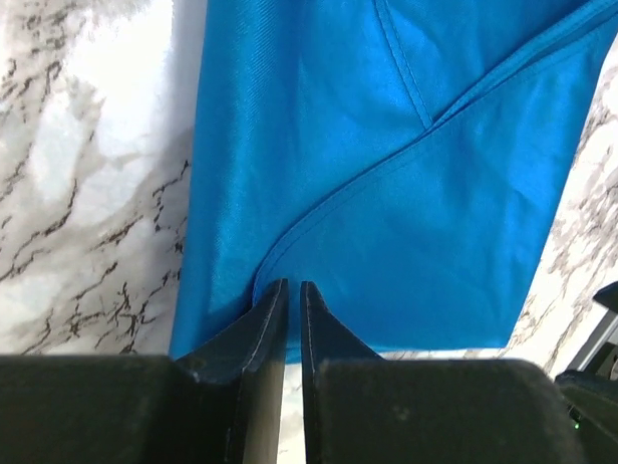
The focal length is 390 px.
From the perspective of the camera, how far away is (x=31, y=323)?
114 millimetres

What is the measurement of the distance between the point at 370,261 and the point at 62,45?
0.133 m

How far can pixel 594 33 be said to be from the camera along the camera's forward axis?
22.8 cm

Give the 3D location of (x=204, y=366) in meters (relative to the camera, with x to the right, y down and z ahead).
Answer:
(-0.019, 0.024, 0.071)

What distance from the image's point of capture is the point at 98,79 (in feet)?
0.358

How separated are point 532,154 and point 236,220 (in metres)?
0.189

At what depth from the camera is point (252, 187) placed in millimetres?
122

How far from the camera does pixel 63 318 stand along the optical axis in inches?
4.68

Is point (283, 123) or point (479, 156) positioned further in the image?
point (479, 156)

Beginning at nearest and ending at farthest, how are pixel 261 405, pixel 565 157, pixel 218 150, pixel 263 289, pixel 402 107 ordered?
pixel 261 405 < pixel 218 150 < pixel 263 289 < pixel 402 107 < pixel 565 157

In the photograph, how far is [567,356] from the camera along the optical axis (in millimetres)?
351

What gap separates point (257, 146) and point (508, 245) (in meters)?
0.176

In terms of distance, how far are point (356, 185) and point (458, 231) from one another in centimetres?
7.5

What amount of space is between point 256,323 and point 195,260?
3.0 centimetres

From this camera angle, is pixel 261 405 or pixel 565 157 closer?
pixel 261 405

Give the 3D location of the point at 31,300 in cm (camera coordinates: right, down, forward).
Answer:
(-8.1, 2.0, 11.3)

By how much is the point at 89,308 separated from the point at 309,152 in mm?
90

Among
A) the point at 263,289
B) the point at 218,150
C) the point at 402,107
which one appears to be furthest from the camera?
the point at 402,107

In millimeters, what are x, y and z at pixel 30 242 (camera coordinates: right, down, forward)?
(-78, 3, 110)

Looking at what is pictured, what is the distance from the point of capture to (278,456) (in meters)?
0.183

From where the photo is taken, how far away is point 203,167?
0.369 ft

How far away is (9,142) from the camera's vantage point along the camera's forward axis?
102mm
